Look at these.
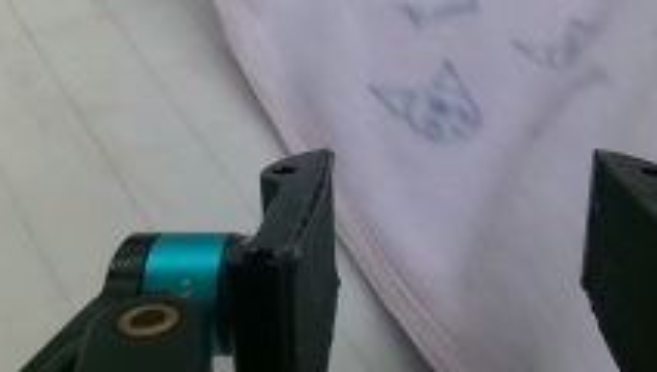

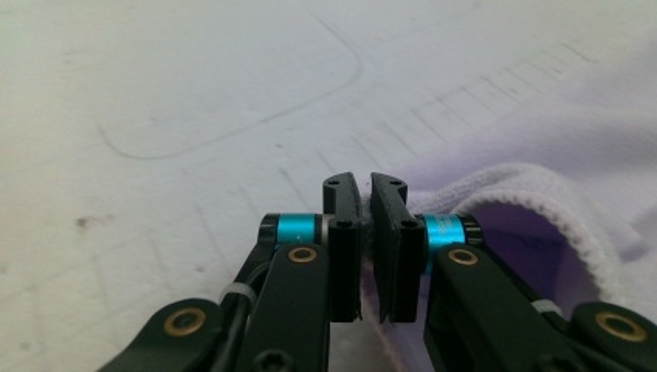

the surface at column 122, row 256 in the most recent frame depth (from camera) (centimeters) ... 12.4
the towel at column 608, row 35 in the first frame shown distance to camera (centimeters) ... 21.0
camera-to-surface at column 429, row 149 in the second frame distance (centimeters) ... 16.5
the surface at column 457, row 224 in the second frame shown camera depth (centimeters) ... 8.4
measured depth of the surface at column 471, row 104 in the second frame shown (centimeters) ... 18.7
